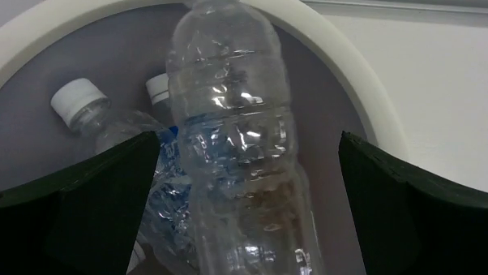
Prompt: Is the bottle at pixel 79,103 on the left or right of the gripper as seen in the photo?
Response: left

